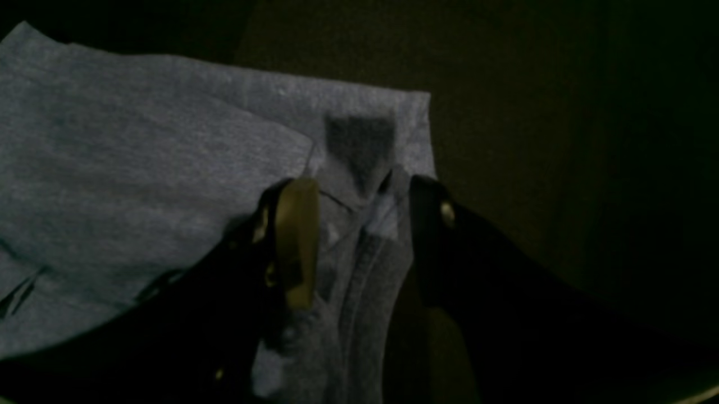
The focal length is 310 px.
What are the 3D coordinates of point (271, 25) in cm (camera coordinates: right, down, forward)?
(-4.8, -9.6, 16.6)

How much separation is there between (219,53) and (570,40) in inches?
8.76

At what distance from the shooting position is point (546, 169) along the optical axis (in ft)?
0.65

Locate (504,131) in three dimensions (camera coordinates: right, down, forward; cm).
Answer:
(9.0, -4.5, 19.4)

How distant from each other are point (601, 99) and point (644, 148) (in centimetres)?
4.7

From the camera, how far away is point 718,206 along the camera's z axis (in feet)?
0.71

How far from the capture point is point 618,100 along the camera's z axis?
0.688ft

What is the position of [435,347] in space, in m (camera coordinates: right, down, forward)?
(0.046, 0.089, 0.188)

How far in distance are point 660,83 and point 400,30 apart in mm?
193

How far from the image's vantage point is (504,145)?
193mm

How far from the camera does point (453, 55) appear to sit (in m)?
0.19

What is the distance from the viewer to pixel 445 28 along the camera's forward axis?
0.616 feet

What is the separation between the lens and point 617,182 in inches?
8.16

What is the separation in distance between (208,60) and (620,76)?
264 millimetres

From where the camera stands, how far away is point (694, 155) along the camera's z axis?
0.22 m

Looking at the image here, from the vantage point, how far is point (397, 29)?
182mm

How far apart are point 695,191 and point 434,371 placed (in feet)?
0.74

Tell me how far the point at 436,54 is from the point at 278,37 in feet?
0.30
